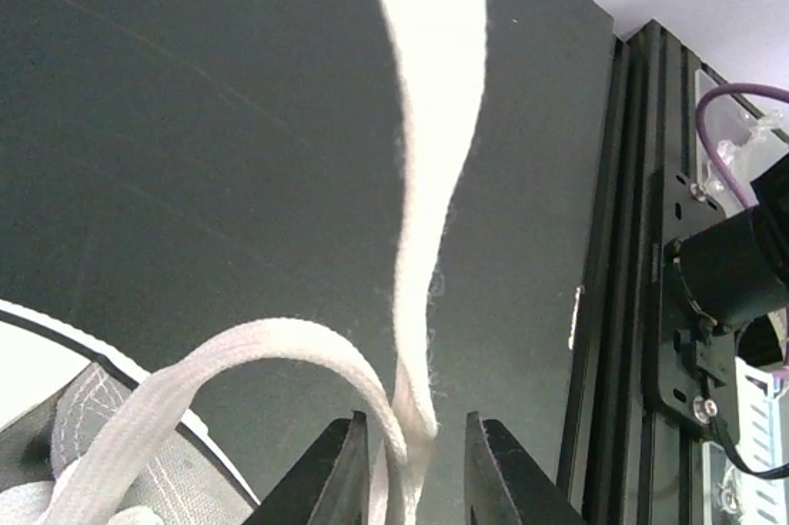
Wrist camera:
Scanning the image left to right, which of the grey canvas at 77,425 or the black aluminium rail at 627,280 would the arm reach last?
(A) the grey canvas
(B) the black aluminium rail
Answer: B
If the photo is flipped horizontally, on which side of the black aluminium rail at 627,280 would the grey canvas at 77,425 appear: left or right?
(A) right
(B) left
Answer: A
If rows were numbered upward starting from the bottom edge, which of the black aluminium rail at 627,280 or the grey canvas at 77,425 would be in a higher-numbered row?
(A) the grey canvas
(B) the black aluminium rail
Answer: B
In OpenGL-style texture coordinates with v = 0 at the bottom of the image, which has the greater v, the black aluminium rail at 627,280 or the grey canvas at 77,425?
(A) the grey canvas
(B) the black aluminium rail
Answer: B
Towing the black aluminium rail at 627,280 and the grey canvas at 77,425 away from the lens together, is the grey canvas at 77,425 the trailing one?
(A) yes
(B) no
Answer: A
